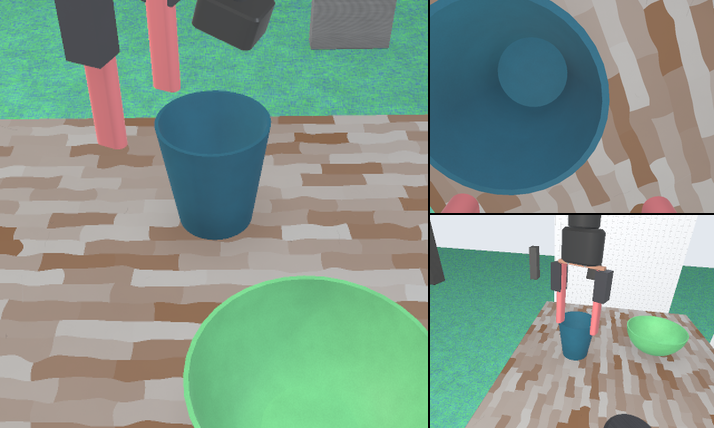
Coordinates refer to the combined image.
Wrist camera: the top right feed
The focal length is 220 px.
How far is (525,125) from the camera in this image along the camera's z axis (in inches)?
6.24

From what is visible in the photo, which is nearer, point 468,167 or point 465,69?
point 468,167

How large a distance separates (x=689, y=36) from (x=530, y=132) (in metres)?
0.145

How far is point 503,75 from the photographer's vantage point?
18.0 cm

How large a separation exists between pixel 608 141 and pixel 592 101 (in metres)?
0.104

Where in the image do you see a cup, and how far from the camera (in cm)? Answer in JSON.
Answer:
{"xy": [501, 93], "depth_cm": 17.8}

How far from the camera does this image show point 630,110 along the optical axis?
196mm

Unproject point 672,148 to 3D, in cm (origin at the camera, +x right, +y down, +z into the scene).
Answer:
(9.2, 3.8, 20.8)

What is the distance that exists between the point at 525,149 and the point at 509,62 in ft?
0.258

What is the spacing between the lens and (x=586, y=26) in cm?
17.6

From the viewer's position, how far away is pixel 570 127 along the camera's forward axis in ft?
0.424

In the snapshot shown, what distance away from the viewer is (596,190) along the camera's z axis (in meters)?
0.218

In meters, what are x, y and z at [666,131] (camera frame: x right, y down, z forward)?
(0.084, 0.022, 0.203)

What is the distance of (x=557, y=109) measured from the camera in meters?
0.166

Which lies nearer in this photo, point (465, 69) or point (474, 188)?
point (474, 188)

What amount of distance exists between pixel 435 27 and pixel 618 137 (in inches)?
6.37

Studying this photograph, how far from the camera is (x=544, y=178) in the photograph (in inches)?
4.19
